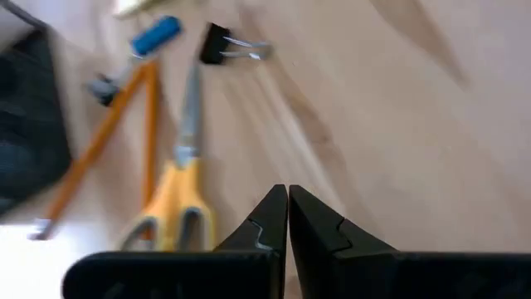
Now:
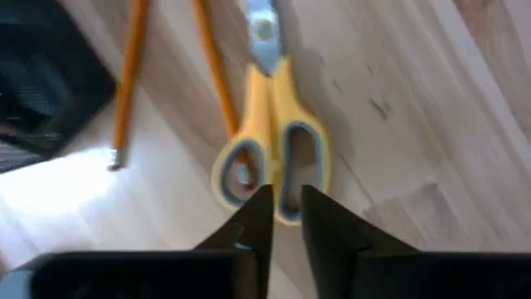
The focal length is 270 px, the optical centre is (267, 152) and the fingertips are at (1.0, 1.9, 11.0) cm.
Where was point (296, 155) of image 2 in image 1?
[191, 236]
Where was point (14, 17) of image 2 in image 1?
[25, 109]
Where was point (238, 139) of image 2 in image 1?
[144, 215]
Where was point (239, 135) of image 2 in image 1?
[146, 212]
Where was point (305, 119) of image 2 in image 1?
[200, 206]
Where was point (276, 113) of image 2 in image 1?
[179, 198]
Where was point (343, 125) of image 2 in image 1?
[231, 218]
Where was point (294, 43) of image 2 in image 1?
[206, 151]
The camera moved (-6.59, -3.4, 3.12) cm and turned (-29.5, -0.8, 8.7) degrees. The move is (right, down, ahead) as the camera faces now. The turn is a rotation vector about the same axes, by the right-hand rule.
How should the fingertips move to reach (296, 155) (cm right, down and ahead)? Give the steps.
Same point in image 1: (191, 236)
Lens distortion: small
With the camera's turn undone = (191, 236) rotated by (29.5, 0.8, -8.7) degrees = (200, 104)
Parallax in x = 200 − 296 = -96 px
Pixels from centre = 200 − 267 = -67 px
Depth = (focal length × move right − pixels from centre × move ahead) / parallax = (270 × (-6.59) − (-67) × 3.12) / (-96) = (-1779.3 − (-209.04)) / (-96) = -1570.26 / (-96) = 16.4 cm
Right of the camera = (x − centre x) × depth / focal length = (296 − 267) × 16.4 / 270 = 1.8 cm
Down from the camera = (y − centre y) × depth / focal length = (155 − 152) × 16.4 / 270 = 0.2 cm
Offset = (right, down, depth) − fingertips = (1.8, 0.2, 16.4) − (1.0, 1.9, 11.0) = (0.8, -1.7, 5.4) cm
Between the fingers? no
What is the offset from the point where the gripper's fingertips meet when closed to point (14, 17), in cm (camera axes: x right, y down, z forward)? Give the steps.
Same point in image 1: (25, 109)
Lens distortion: small
With the camera's turn undone = (25, 109) rotated by (29.5, 0.8, -8.7) degrees = (-34, -10)
Parallax in x = -34 − 14 = -48 px
Pixels from centre = -34 − 267 = -301 px
Depth = (focal length × move right − pixels from centre × move ahead) / parallax = (270 × (-6.59) − (-301) × 3.12) / (-48) = (-1779.3 − (-939.12)) / (-48) = -840.18 / (-48) = 17.5 cm
Right of the camera ≈ -16.6 cm
Down from the camera ≈ -8.8 cm
Offset = (right, down, depth) − fingertips = (-16.6, -8.8, 17.5) − (1.0, 1.9, 11.0) = (-17.6, -10.7, 6.5) cm
Between the fingers? no
